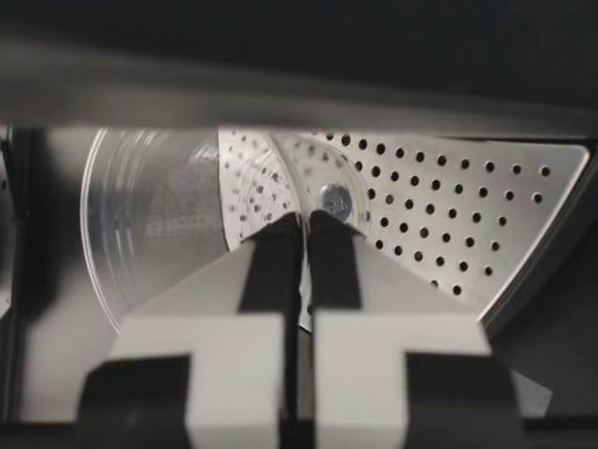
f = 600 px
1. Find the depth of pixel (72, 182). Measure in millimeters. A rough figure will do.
Its depth is about 492 mm.
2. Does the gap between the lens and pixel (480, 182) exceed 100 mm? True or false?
true
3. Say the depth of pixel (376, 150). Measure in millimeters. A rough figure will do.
The camera is 224 mm from pixel (376, 150).
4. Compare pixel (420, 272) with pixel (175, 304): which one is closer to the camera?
Looks like pixel (175, 304).
